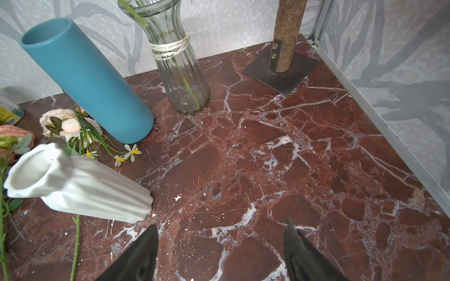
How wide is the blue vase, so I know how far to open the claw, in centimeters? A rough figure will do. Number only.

8

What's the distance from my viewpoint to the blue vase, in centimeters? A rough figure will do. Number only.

21

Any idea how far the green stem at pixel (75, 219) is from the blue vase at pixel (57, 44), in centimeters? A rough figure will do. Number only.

28

